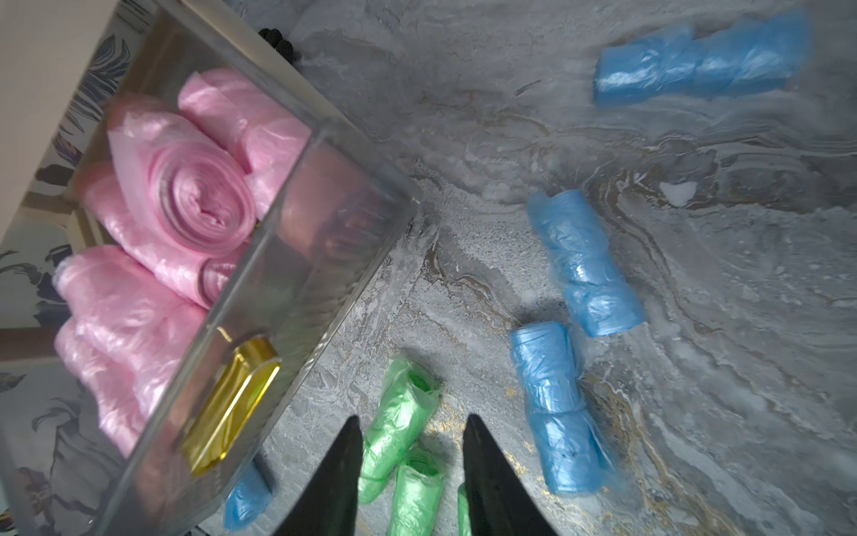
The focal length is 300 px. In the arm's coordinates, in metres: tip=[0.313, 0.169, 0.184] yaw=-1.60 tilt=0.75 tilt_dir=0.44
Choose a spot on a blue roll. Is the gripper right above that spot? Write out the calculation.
Blue roll: pixel (602, 302)
Spot straight below the gripper: (497, 366)
Error right in the image ≈ 0.077 m
Error up in the image ≈ 0.046 m
Image right, in the arm's axes = (cos(yaw), sin(yaw)) = (cos(-1.60), sin(-1.60)) = (-0.029, -1.000)
Image up, in the arm's axes = (-sin(yaw), cos(yaw)) = (1.000, -0.029)
Move = error right × image right + error up × image up = 0.077 × (-0.029, -1.000) + 0.046 × (1.000, -0.029) = (0.044, -0.078) m
Target = tip + move = (0.313, 0.169) + (0.044, -0.078) = (0.357, 0.091) m
Length of the move = √(0.044² + (-0.078)²) = 0.090 m
Lined up (within 0.02 m)? 0.090 ≥ 0.02, so no
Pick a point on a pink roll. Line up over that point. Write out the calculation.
Pink roll: pixel (185, 192)
Spot straight below the gripper: (497, 366)
Error right in the image ≈ -0.073 m
Error up in the image ≈ 0.073 m
Image right, in the arm's axes = (cos(yaw), sin(yaw)) = (cos(-1.60), sin(-1.60)) = (-0.029, -1.000)
Image up, in the arm's axes = (-sin(yaw), cos(yaw)) = (1.000, -0.029)
Move = error right × image right + error up × image up = -0.073 × (-0.029, -1.000) + 0.073 × (1.000, -0.029) = (0.075, 0.071) m
Target = tip + move = (0.313, 0.169) + (0.075, 0.071) = (0.388, 0.240) m
Length of the move = √(0.075² + 0.071²) = 0.103 m
Lined up already (within 0.02 m)? 0.103 ≥ 0.02, so no
